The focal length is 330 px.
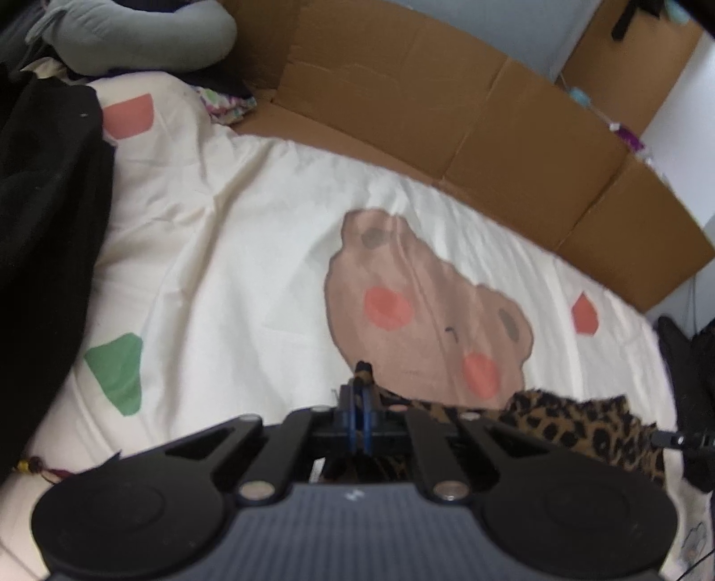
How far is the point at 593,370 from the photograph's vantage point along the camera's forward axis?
0.280 meters

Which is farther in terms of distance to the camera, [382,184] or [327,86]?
[327,86]

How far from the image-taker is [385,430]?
0.094m

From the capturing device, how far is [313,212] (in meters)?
0.257

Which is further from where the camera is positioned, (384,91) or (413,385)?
(384,91)

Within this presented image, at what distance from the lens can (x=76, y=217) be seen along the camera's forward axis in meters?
0.133

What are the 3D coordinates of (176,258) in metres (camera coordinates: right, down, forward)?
(-0.113, -0.039, 0.189)

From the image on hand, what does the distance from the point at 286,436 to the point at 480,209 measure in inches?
17.57

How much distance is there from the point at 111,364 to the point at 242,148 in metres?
0.228

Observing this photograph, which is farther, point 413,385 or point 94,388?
point 413,385

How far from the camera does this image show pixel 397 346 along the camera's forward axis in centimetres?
21.2

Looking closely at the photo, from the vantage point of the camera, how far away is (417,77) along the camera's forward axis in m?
0.339

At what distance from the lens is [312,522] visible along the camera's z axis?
5.3 centimetres

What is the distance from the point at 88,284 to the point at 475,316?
0.911ft

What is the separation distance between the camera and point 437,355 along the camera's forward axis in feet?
0.712

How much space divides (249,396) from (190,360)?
0.038m

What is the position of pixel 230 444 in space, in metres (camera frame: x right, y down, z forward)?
(-0.031, 0.032, 0.077)

